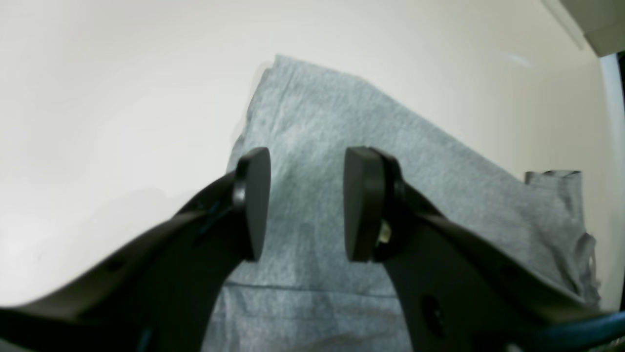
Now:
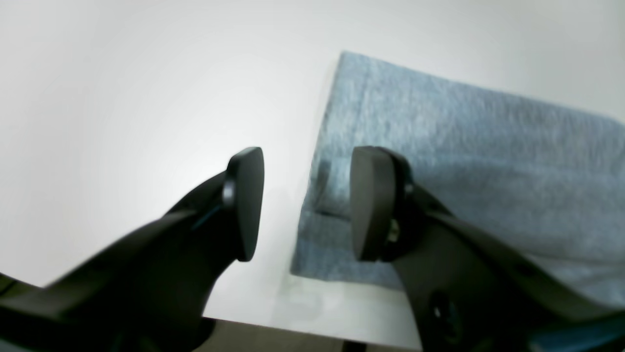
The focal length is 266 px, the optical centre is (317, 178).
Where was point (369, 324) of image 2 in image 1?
out of view
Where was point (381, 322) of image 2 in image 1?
out of view
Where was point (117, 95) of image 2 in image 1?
out of view
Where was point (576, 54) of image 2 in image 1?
hidden
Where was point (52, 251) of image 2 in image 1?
out of view
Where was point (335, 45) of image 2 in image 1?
hidden
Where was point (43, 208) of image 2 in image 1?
out of view
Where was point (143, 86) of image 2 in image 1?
out of view
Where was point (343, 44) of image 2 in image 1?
hidden
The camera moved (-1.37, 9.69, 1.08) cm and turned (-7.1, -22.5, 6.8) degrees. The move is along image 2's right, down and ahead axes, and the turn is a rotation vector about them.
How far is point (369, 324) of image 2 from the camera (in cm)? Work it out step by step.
Same point in image 1: out of view, so can't triangulate
Depth by eye ≈ 19.4 cm
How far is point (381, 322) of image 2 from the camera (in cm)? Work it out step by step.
Same point in image 1: out of view, so can't triangulate
Depth by eye ≈ 19.4 cm
